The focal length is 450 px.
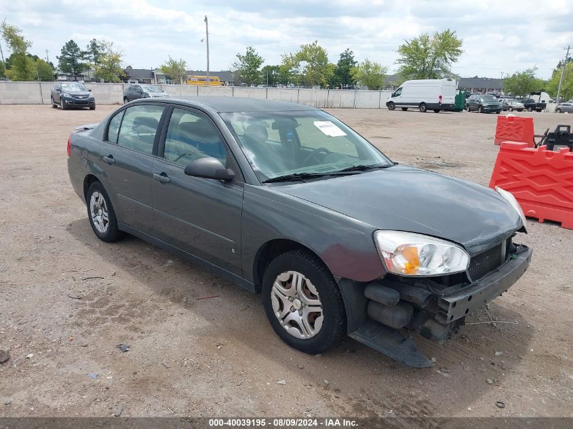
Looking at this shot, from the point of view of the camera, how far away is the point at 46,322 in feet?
11.6

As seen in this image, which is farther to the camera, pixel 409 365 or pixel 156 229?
pixel 156 229

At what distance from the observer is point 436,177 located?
3844mm

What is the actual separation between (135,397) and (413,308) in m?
1.78

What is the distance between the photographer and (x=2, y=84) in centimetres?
3038

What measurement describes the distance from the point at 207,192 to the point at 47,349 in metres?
1.61

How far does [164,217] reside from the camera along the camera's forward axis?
4.16m

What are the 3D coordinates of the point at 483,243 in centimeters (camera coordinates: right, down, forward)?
(127, 19, 291)

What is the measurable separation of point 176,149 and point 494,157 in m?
11.2

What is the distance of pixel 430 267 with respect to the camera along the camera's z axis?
2.67 meters

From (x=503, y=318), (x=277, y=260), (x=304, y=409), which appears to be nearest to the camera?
(x=304, y=409)

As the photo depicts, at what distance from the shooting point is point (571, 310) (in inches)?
156

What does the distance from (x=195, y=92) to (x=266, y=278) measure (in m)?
38.2

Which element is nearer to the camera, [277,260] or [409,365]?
[409,365]

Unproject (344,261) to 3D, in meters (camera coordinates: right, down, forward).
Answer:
(0.35, 0.29, 2.76)

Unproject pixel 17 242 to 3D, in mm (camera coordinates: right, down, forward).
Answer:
(-3117, 330, 5227)

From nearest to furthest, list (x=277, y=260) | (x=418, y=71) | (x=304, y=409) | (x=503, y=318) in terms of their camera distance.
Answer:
(x=304, y=409) < (x=277, y=260) < (x=503, y=318) < (x=418, y=71)

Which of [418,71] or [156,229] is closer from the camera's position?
[156,229]

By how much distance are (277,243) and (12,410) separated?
6.23ft

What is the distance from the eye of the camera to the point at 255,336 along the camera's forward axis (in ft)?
11.3

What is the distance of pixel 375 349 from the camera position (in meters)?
2.79

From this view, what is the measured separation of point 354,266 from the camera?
2.73 metres

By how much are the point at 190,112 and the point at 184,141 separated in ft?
0.87
